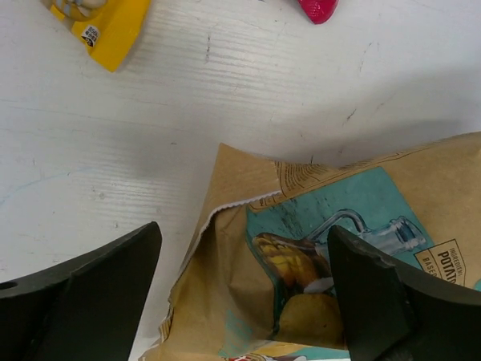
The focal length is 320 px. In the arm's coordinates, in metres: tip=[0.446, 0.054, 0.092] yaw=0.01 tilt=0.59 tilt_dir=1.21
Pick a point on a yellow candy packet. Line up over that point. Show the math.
Yellow candy packet: pixel (107, 26)
Where the gripper would land: (243, 232)
Offset right in the image ≈ -0.058 m
Offset up in the image ≈ 0.094 m
Image right, in the arm's axes = (cos(yaw), sin(yaw)) = (cos(0.01), sin(0.01)) = (1.000, 0.010)
Image up, in the arm's axes = (-sin(yaw), cos(yaw)) = (-0.010, 1.000)
Move = offset right × image right + offset up × image up = -0.058 × (1.000, 0.010) + 0.094 × (-0.010, 1.000) = (-0.059, 0.093) m
New position = tip + move = (0.446, 0.054) + (-0.059, 0.093) = (0.387, 0.147) m
Distance to move = √((-0.059)² + 0.093²) = 0.110 m
Lined up before the move (within 0.02 m)? 0.110 ≥ 0.02, so no
